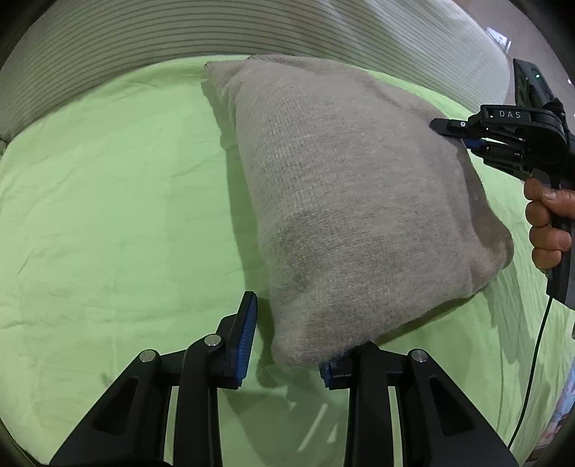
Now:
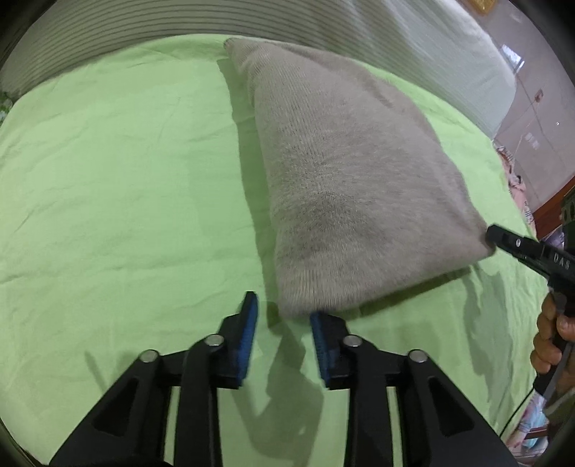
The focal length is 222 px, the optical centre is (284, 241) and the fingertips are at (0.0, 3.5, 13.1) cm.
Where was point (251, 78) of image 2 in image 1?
[231, 99]
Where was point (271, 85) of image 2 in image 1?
[249, 101]
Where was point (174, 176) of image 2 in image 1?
[160, 216]
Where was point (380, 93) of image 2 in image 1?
[382, 92]
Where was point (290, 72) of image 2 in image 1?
[269, 83]
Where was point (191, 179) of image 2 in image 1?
[178, 219]
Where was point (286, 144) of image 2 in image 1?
[261, 162]
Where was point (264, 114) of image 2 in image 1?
[242, 134]
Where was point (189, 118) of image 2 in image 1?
[172, 150]
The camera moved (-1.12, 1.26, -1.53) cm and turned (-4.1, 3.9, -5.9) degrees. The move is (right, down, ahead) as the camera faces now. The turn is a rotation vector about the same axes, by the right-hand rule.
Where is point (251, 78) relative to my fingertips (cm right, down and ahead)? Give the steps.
Same point in image 1: (231, 99)
Lens distortion: too large to triangulate
Depth by eye: about 15.9 cm
Right of the camera: about -3.0 cm
Down from the camera: about -14.7 cm
From the fingertips = (right, down, depth) - fingertips = (-3.0, -14.7, 15.9) - (0.0, 3.5, 13.1) = (-3.0, -18.2, 2.8) cm
If I closed now, would that point be between the fingertips? no
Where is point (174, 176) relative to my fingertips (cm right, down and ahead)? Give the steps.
Same point in image 1: (160, 216)
Lens distortion: significant, but it mostly cancels in the depth
With the camera's turn undone = (160, 216) rotated by (4.1, -3.9, 5.9) degrees = (142, 184)
Disparity in x = 142 - 174 = -32 px
Pixels from centre = 142 - 284 = -142 px
Depth = (focal length * move right - pixels from centre * move ahead) / disparity = (222 * (-1.12) - (-142) * (-1.53)) / (-32) = (-248.64 - 217.26) / (-32) = -465.9 / (-32) = 14.6 cm
Right of the camera: about -8.2 cm
Down from the camera: about -4.8 cm
From the fingertips = (right, down, depth) - fingertips = (-8.2, -4.8, 14.6) - (0.0, 3.5, 13.1) = (-8.2, -8.3, 1.5) cm
If I closed now, would that point be between the fingertips? no
